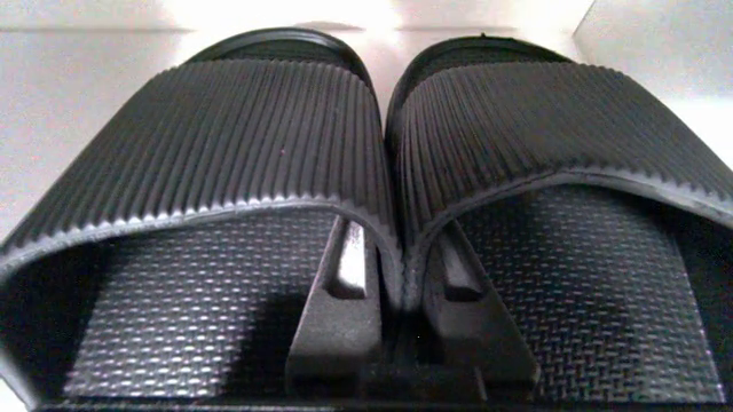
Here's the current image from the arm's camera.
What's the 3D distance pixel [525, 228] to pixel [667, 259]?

0.048 m

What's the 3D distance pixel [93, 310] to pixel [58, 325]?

0.010 m

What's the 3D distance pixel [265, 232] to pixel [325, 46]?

0.099 m

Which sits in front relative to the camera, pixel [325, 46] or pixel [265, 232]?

Pixel [265, 232]

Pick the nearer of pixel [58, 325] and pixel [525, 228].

Pixel [58, 325]

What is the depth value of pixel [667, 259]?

0.128 m

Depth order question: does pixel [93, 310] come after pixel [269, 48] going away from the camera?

No

